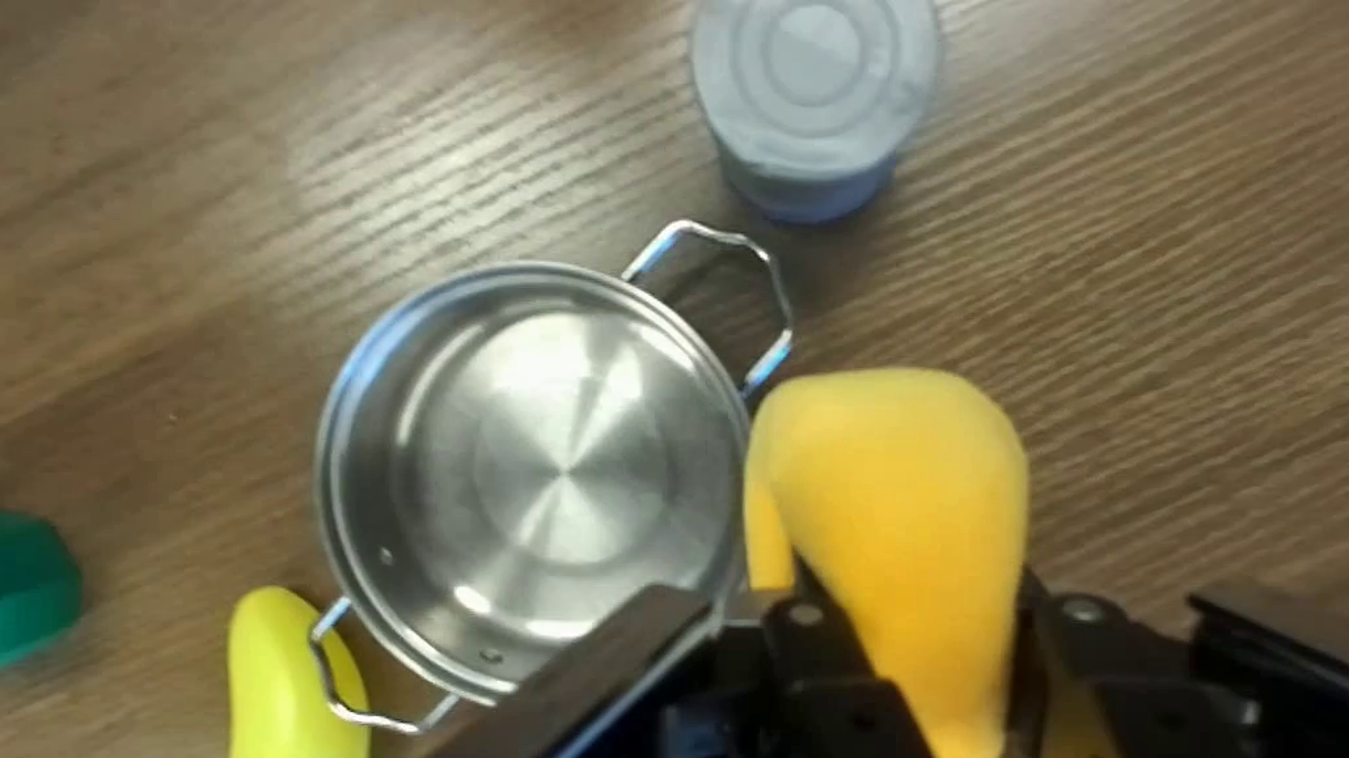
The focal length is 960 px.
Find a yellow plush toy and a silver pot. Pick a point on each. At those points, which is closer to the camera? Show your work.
Yellow plush toy: pixel (888, 479), depth ~ 15.6 cm
Silver pot: pixel (533, 443), depth ~ 24.1 cm
Comparison: 15.6 < 24.1
Closer to the camera: yellow plush toy
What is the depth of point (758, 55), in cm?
16.3
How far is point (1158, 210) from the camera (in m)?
0.23
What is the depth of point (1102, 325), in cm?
23.2
